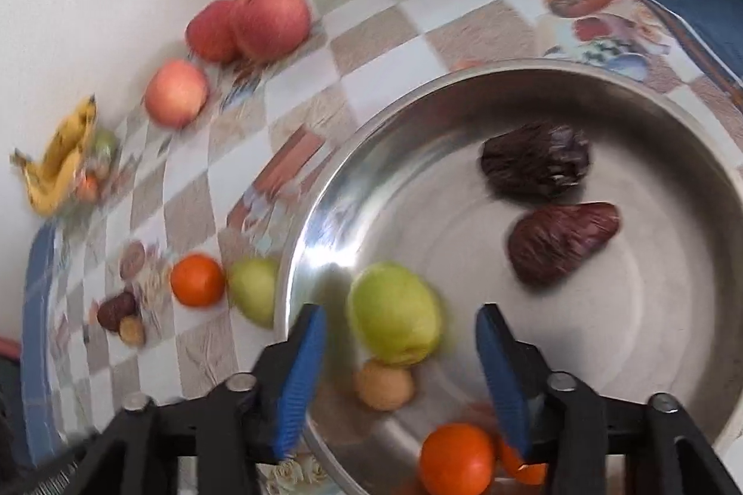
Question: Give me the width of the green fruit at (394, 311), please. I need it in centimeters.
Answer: 4.5 centimeters

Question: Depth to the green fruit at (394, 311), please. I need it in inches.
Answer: 5.6 inches

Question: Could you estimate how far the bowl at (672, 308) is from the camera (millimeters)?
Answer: 130 millimeters

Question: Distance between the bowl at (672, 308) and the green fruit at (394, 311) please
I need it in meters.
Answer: 0.128 meters

